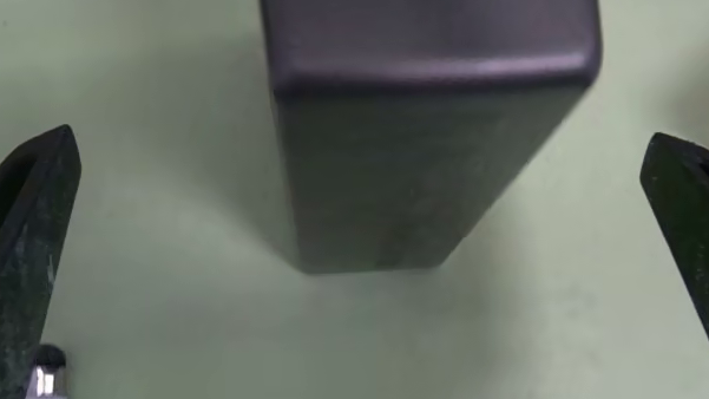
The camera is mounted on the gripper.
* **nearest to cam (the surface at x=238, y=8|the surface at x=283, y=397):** the surface at x=283, y=397
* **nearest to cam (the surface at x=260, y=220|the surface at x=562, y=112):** the surface at x=562, y=112
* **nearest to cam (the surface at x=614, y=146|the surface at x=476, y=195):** the surface at x=476, y=195
